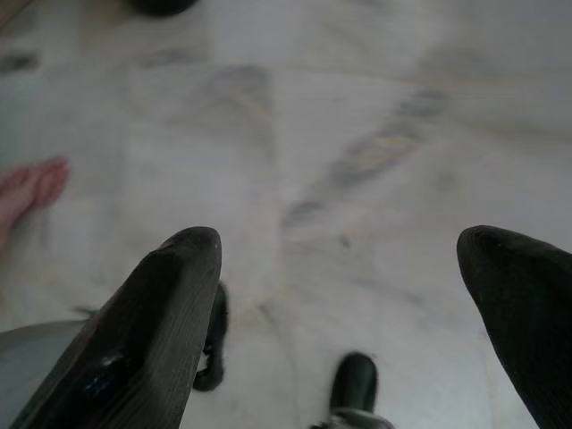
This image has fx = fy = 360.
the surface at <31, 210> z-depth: 81.4 centimeters.
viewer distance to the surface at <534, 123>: 81.3 centimeters.
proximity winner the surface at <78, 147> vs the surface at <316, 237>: The surface at <316, 237>.
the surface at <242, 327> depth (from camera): 66.4 centimeters.
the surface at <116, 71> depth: 85.6 centimeters.
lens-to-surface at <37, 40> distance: 91.3 centimeters.
